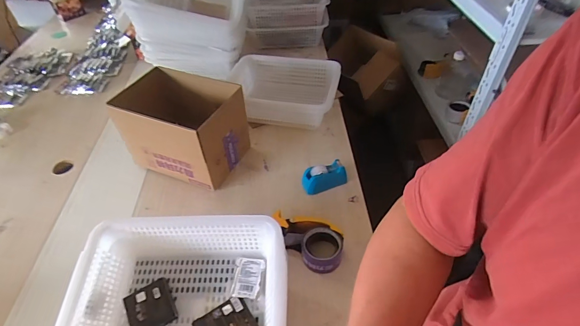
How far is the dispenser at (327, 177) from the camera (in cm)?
92.2
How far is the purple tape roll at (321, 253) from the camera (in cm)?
77.3
